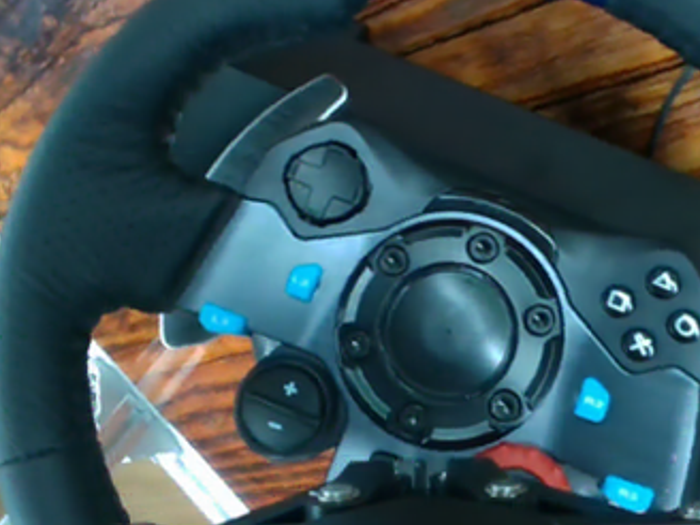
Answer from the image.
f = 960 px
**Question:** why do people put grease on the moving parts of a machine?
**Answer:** it cuts down friction and wear so the parts move smoothly.

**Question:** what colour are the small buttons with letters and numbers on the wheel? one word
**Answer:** blue

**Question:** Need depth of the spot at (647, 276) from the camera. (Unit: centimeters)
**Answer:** 28.1

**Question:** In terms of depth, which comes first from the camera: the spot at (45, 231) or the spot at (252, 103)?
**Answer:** spot at (45, 231)

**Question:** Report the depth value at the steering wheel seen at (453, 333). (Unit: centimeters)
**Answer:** 29.0

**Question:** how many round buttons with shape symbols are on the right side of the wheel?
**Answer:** there are four of them.

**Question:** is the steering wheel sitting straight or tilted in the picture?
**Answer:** it's tilted, with its right side lower than its left.

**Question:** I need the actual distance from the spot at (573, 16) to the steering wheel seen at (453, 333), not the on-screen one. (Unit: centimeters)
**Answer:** 16.5

